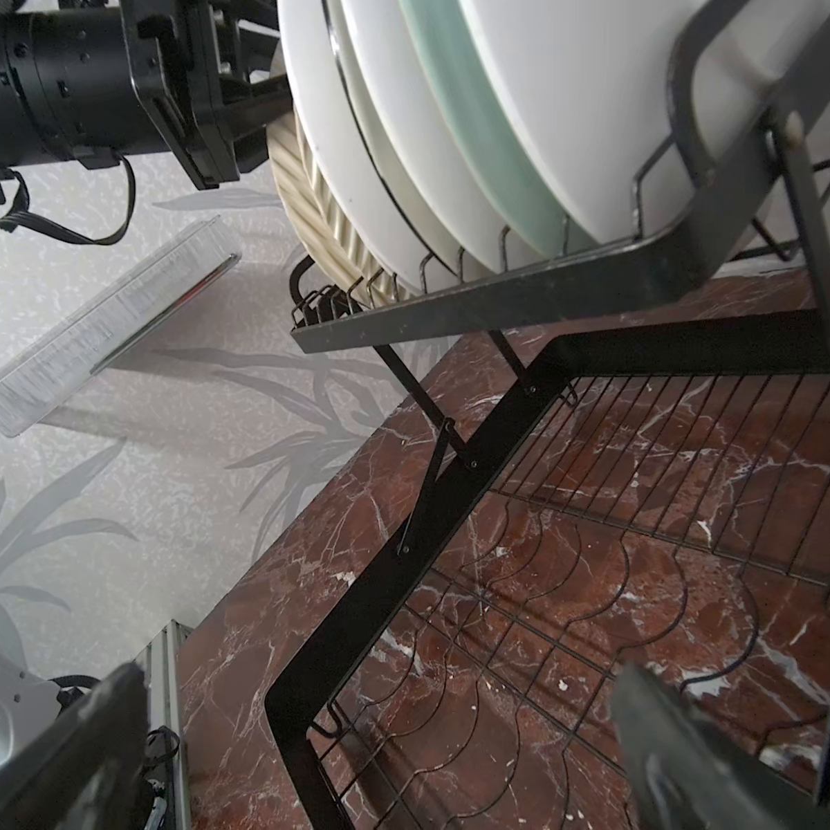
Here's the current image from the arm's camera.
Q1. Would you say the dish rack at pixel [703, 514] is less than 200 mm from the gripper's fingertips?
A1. nope

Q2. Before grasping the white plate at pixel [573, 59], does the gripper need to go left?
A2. nope

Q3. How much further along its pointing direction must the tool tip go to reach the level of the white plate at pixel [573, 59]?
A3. approx. 6.8 cm

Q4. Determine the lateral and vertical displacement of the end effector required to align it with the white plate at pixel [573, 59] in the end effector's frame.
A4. 4.4 cm to the right / 10.9 cm up

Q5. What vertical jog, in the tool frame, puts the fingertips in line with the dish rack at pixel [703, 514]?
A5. 11.1 cm down

